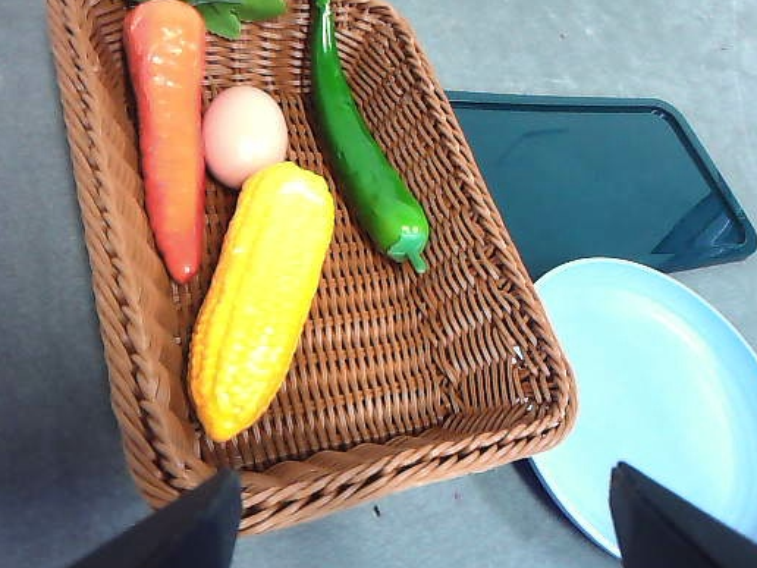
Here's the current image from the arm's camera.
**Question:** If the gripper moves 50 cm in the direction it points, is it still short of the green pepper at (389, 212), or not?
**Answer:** No.

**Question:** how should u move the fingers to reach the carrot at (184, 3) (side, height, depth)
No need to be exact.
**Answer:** Left by 12 cm, then up by 10 cm, then forward by 26 cm.

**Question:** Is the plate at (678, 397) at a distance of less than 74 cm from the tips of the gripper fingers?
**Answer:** Yes.

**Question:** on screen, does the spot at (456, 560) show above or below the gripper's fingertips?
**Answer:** Below.

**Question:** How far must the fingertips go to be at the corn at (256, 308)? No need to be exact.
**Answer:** 18 cm.

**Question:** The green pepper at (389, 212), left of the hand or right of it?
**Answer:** Left.

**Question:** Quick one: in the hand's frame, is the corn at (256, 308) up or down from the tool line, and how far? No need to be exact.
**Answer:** Down by 2 cm.

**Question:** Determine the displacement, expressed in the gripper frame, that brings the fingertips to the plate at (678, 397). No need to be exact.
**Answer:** Right by 16 cm, then down by 12 cm, then forward by 28 cm.

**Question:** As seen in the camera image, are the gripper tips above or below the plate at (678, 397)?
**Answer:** Below.

